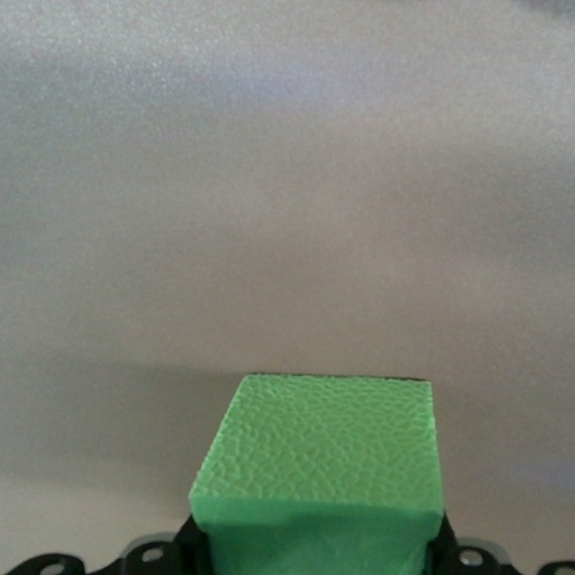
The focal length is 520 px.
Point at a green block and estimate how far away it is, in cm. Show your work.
Location: (317, 503)
Opposite edges: (192, 509), (442, 509)
Size in the image = 442 - 192 = 250 px
True size ≈ 5.8 cm
Distance from the camera = focal length · true size / size in the image = 520 · 5.8 / 250 = 12.1 cm
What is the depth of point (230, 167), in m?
0.148
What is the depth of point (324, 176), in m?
0.148
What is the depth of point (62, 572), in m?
0.105
